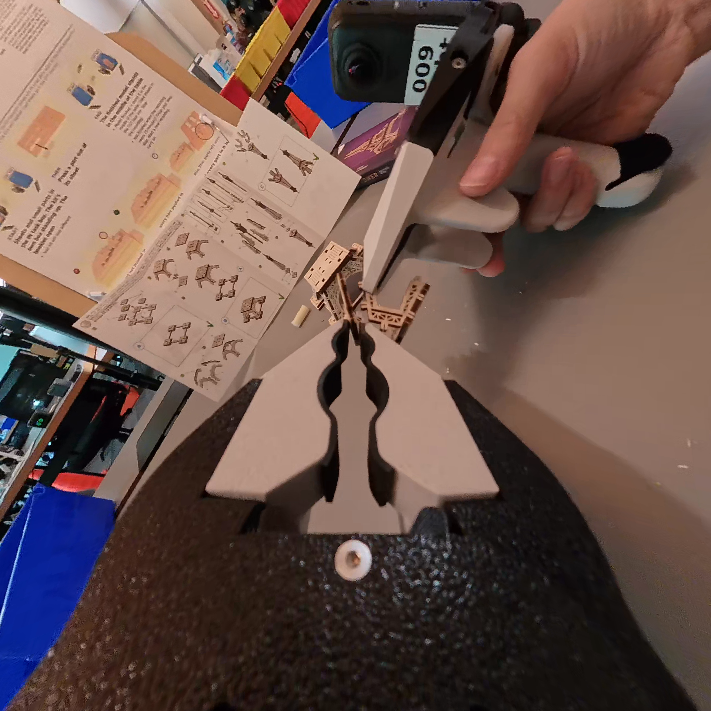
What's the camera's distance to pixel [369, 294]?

5.5 inches

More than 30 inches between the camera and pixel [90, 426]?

Yes

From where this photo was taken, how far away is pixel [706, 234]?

5.5 inches

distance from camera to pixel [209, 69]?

67.6 inches

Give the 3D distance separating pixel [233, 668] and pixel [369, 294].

4.9 inches

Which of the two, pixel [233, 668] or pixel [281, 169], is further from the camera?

Pixel [281, 169]

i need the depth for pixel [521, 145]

5.1 inches

